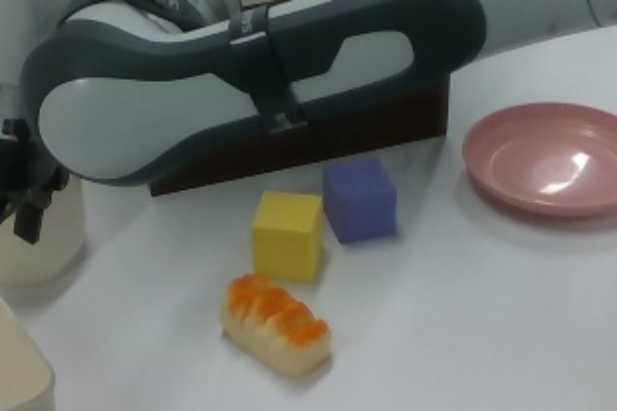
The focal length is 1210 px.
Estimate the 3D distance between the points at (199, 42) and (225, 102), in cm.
3.4
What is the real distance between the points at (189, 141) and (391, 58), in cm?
11.9
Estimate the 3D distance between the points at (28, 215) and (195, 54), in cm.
36.1
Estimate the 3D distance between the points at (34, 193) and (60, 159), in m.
0.224
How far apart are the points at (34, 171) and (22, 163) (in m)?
0.014
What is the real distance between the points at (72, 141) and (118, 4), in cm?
8.3
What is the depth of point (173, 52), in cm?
63.8
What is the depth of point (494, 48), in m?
0.625
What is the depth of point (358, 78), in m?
0.619
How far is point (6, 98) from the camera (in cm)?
77.1
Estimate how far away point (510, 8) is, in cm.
60.9
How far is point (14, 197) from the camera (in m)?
0.882
